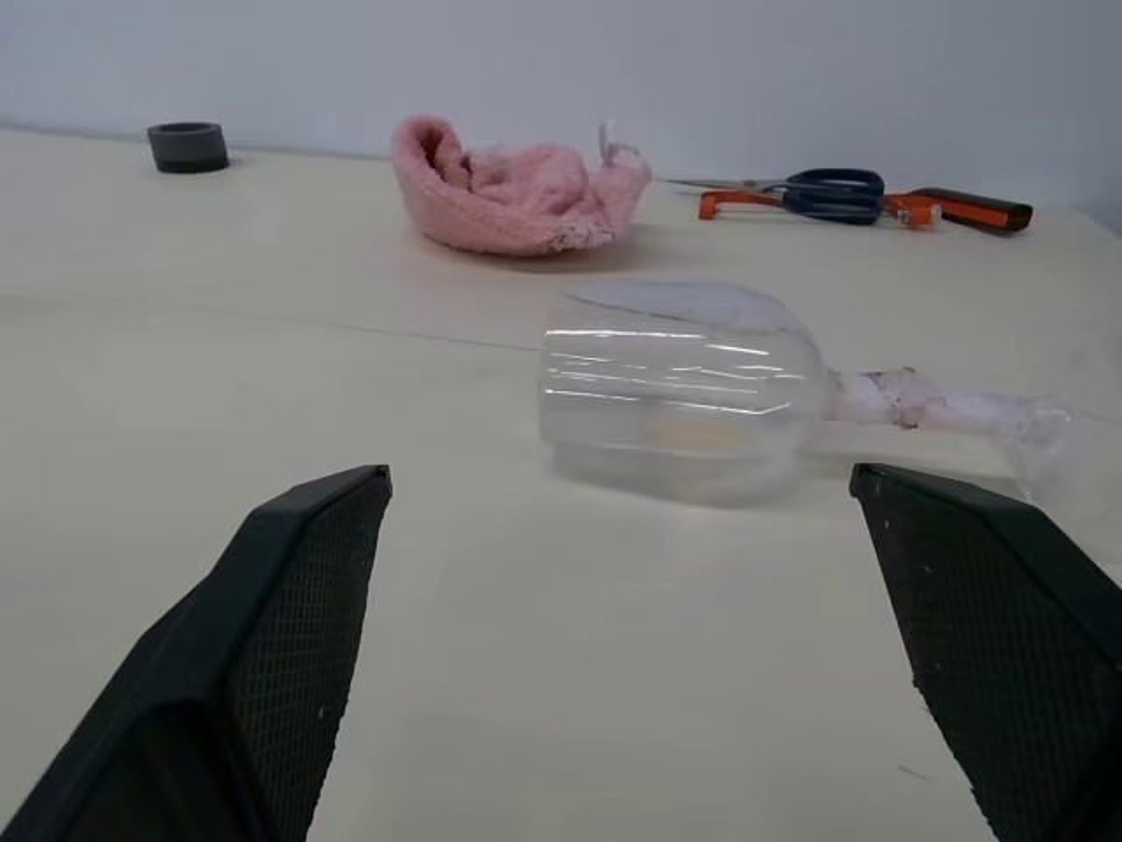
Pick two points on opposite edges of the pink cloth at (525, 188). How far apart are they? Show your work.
True size: about 15.5 cm
Opposite edges: (401, 181), (641, 196)
Size in the image = sqrt((641 - 401)^2 + (196 - 181)^2) = 240 px
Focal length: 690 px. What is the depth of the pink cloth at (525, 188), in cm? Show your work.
Depth = focal length * true size / size in the image = 690 * 15.5 / 240 = 44.6 cm
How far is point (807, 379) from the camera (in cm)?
22.7
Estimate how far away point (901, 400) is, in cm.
23.6
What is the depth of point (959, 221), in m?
0.570
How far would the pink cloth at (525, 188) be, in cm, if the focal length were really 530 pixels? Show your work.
Depth = focal length * true size / size in the image = 530 * 15.5 / 240 = 34.2 cm
